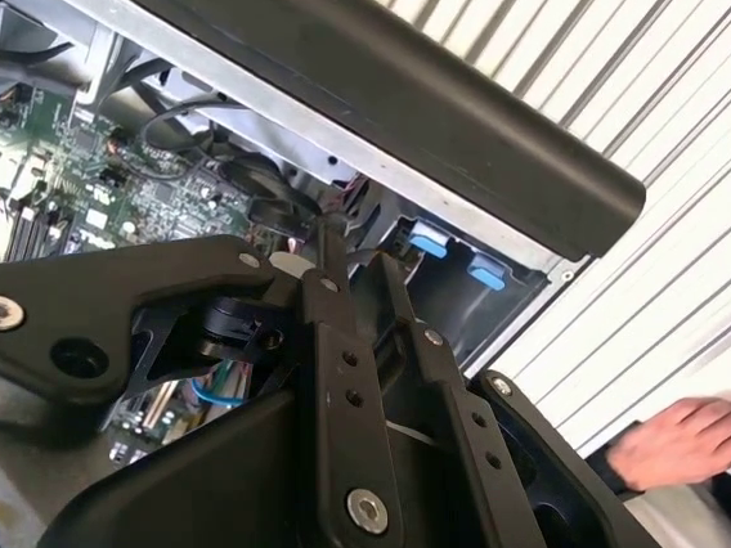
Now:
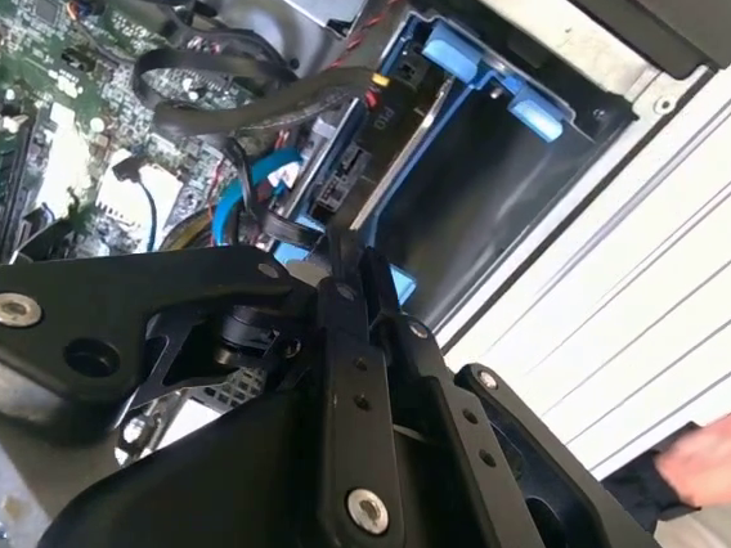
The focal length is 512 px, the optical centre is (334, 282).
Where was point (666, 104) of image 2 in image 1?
[567, 275]
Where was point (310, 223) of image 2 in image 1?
hidden
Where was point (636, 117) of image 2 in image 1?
[550, 282]
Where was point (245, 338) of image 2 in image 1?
moved
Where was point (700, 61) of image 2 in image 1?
[585, 252]
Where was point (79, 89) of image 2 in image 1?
[111, 198]
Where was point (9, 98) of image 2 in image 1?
[51, 208]
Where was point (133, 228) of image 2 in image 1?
hidden
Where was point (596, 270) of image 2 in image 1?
[544, 318]
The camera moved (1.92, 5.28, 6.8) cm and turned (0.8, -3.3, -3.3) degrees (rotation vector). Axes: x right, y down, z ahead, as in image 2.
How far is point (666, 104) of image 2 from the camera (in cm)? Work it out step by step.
Same point in image 1: (567, 275)
Lens distortion: small
Without the rotation = (567, 275) rotated by (-0.8, 3.3, 3.3) degrees = (603, 297)
Parallax in y = 297 - 104 = 193 px
Pixels from centre = 297 - 282 = 15 px
Depth = (focal length × move down - pixels from centre × move ahead) / parallax = (512 × 5.28 - 15 × 6.8) / 193 = (2703.36 - 102) / 193 = 2601.36 / 193 = 13.5 cm
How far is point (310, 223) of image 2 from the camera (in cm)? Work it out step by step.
Same point in image 1: hidden, so can't triangulate
Depth by eye ≈ 18.2 cm
